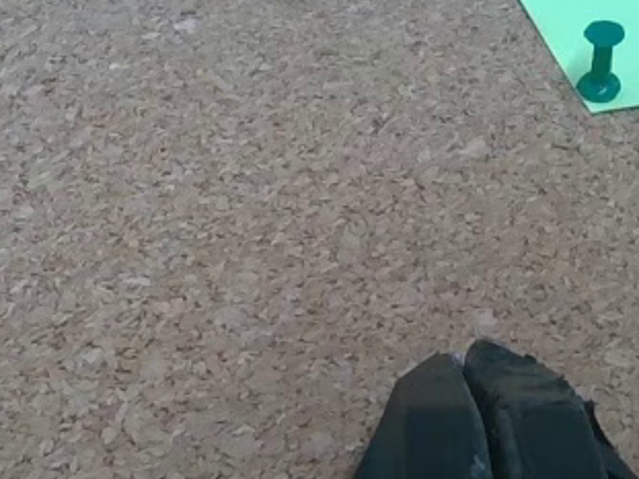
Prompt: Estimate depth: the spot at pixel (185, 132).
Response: Estimated at 138 mm.

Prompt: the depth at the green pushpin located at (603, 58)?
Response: Looks like 138 mm.

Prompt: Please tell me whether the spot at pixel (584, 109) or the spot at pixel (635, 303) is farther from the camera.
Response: The more distant is the spot at pixel (584, 109).

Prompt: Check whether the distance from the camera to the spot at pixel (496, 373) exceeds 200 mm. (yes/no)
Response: No.

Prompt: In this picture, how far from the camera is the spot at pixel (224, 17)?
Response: It's about 160 mm away.

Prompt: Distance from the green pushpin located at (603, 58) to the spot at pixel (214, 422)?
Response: My estimate is 90 mm.

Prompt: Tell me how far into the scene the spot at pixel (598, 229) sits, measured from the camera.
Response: Depth: 123 mm.

